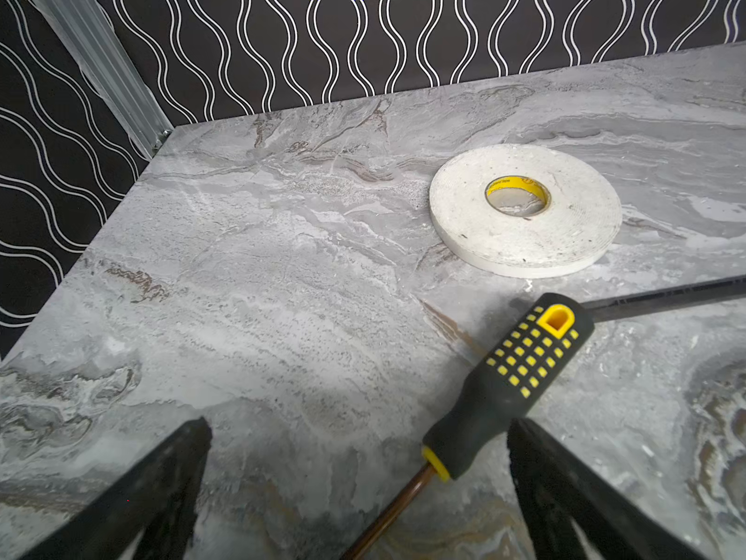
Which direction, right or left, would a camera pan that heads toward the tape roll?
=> right
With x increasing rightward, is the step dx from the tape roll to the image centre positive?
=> no
